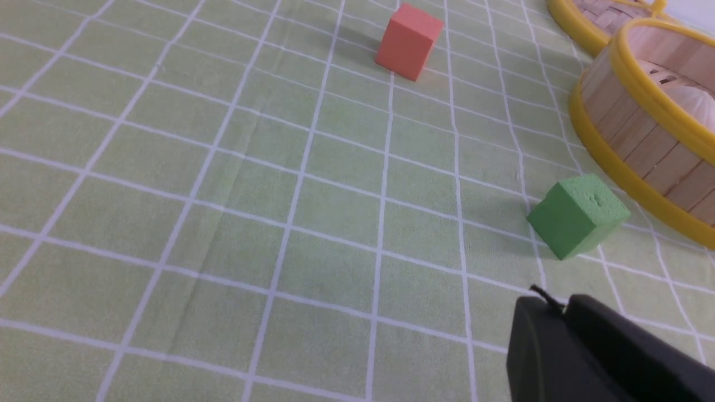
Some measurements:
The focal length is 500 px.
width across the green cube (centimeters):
4.9
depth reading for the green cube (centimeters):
28.7
